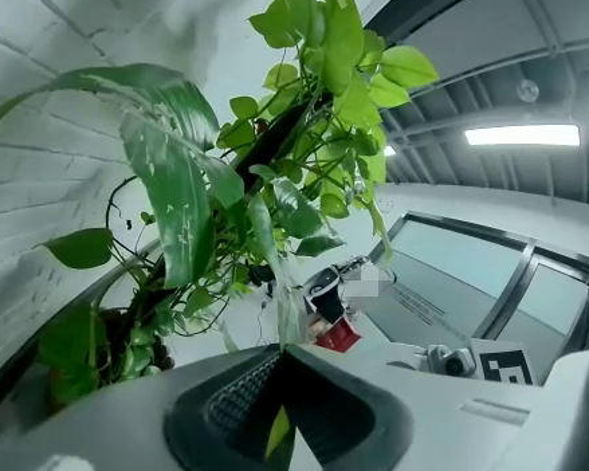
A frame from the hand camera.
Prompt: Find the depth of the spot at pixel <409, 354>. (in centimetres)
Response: about 16.4 centimetres

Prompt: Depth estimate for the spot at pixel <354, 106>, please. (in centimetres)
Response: about 35.8 centimetres

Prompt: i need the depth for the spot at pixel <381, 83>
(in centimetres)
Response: about 50.4 centimetres

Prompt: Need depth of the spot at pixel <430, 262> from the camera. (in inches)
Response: about 99.4 inches

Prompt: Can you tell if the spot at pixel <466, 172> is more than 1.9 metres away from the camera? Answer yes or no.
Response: yes

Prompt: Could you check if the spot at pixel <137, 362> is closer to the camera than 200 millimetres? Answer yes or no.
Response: no

